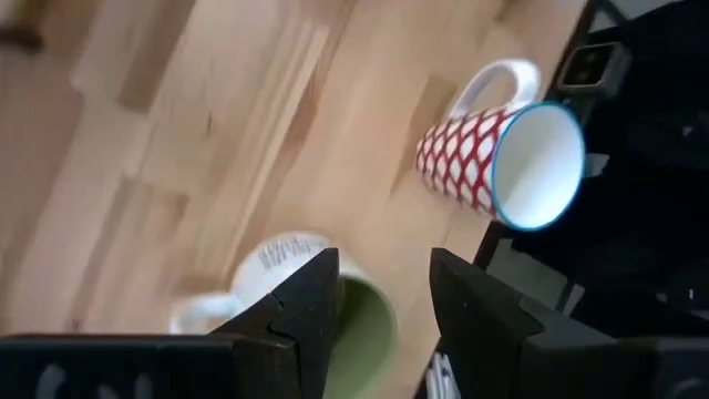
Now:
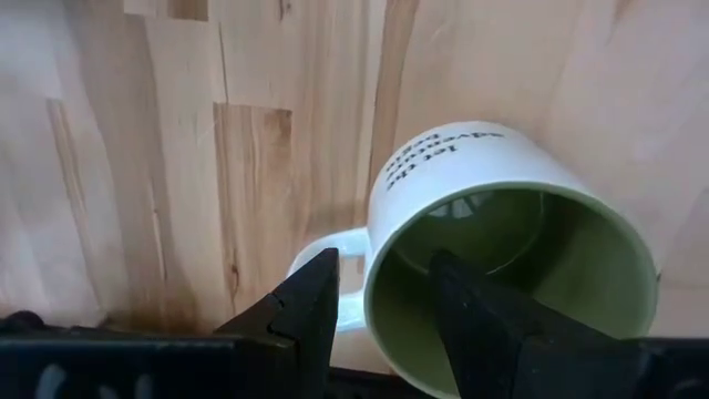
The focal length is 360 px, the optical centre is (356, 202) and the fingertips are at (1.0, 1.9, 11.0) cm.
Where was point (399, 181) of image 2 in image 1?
[275, 267]
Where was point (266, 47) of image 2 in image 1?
[186, 152]
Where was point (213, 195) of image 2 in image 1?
[86, 249]
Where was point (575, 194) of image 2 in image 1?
[373, 284]
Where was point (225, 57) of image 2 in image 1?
[150, 147]
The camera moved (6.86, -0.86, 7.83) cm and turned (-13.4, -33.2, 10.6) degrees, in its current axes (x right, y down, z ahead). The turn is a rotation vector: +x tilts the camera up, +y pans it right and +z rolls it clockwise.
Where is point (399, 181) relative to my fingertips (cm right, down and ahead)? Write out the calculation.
Match in image 1: (275, 267)
Lens distortion: small
Corrected for the turn = (275, 267) rotated by (13.4, 33.2, -10.6) degrees = (496, 175)
Shift in x = 496 - 399 = 97 px
Pixels from centre = 496 - 356 = 140 px
Depth = (focal length × move right - pixels from centre × move ahead) / shift = (360 × 6.86 - 140 × 7.83) / 97 = (2469.6 - 1096.2) / 97 = 1373.4 / 97 = 14.2 cm
Right of the camera = (x - centre x) × depth / focal length = (399 - 356) × 14.2 / 360 = 1.7 cm
Down from the camera = (y - centre y) × depth / focal length = (181 - 202) × 14.2 / 360 = -0.8 cm
From the fingertips = (right, down, depth) - fingertips = (1.7, -0.8, 14.2) - (1.0, 1.9, 11.0) = (0.7, -2.7, 3.2) cm
Between the fingers? no
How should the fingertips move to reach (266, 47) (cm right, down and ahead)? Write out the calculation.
Match in image 1: (186, 152)
Lens distortion: small
Corrected for the turn = (186, 152) rotated by (13.4, 33.2, -10.6) degrees = (389, 82)
Shift in x = 389 - 266 = 123 px
Pixels from centre = 389 - 356 = 33 px
Depth = (focal length × move right - pixels from centre × move ahead) / shift = (360 × 6.86 - 33 × 7.83) / 123 = (2469.6 - 258.39) / 123 = 2211.21 / 123 = 18.0 cm
Right of the camera = (x - centre x) × depth / focal length = (266 - 356) × 18.0 / 360 = -4.5 cm
Down from the camera = (y - centre y) × depth / focal length = (47 - 202) × 18.0 / 360 = -7.8 cm
From the fingertips = (right, down, depth) - fingertips = (-4.5, -7.8, 18.0) - (1.0, 1.9, 11.0) = (-5.5, -9.7, 7.0) cm
Between the fingers? no
